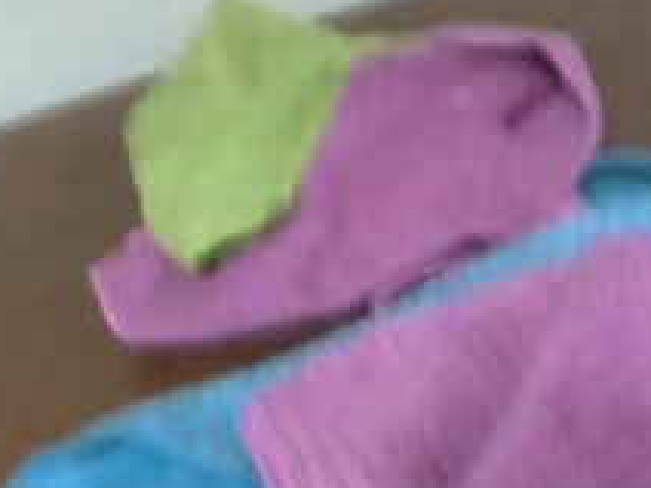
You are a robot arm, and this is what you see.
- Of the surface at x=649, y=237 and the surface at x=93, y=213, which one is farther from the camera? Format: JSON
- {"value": "surface at x=93, y=213"}
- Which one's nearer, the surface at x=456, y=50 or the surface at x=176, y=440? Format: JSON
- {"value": "surface at x=176, y=440"}
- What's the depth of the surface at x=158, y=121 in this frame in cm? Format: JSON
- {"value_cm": 48.9}
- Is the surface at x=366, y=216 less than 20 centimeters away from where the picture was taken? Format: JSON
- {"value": false}
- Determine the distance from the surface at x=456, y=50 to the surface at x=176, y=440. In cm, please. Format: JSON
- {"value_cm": 20.6}
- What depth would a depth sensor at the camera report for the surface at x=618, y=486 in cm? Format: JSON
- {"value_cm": 20.4}
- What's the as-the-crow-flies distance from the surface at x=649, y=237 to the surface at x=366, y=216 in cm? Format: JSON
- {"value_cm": 14.7}
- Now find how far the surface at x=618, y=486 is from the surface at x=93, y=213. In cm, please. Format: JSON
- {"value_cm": 34.6}
